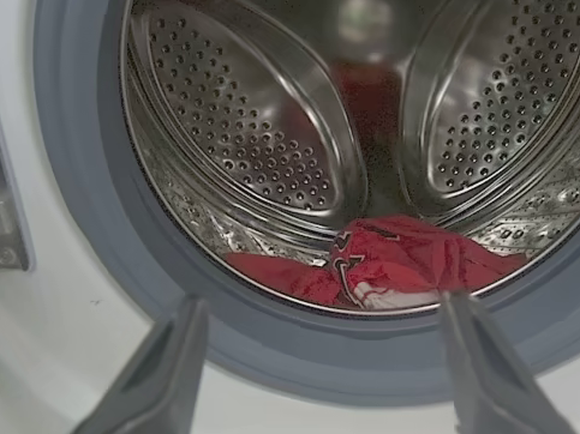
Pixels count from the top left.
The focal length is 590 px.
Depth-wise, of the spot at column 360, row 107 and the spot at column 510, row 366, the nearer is the spot at column 510, row 366.
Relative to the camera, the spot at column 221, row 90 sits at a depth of 68 centimetres.
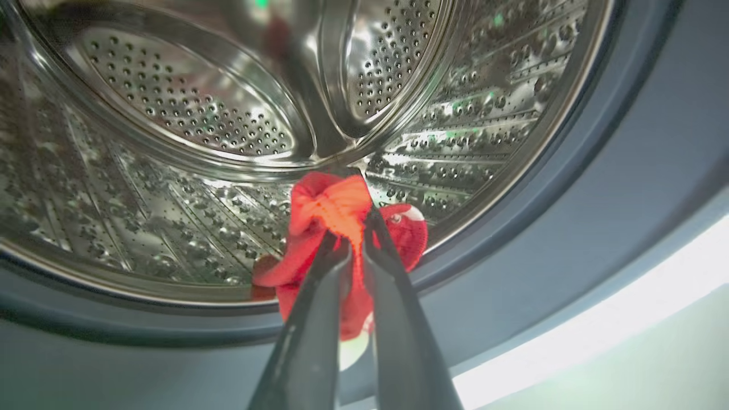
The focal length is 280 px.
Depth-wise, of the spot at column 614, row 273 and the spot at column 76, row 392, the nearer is the spot at column 76, row 392.
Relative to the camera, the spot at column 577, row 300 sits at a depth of 16 centimetres.
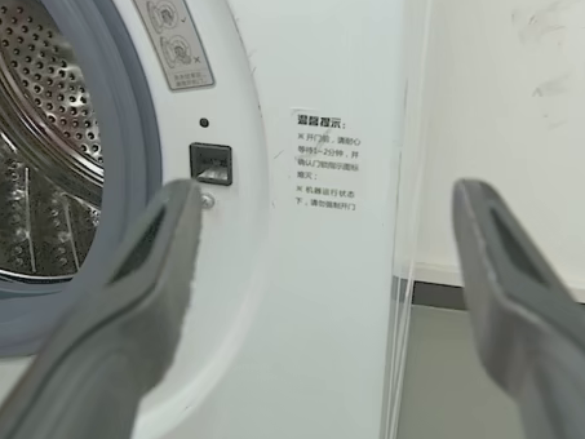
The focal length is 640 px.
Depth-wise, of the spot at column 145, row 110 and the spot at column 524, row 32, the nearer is the spot at column 145, row 110.
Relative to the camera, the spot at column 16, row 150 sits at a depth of 77 centimetres.
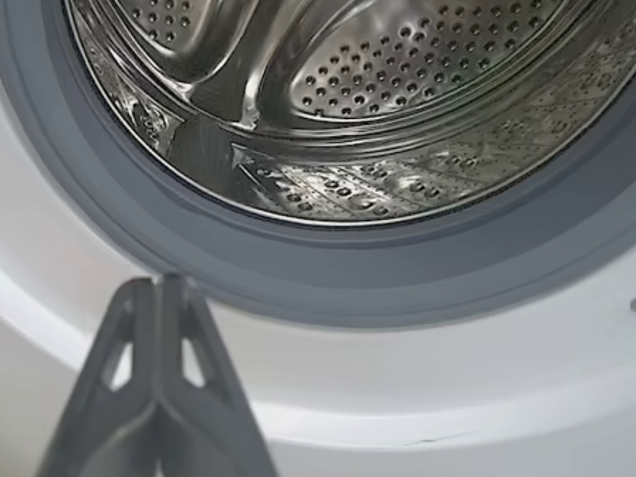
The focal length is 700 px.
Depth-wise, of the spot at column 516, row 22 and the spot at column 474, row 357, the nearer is the spot at column 474, row 357.
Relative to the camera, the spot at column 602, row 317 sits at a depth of 39 centimetres.
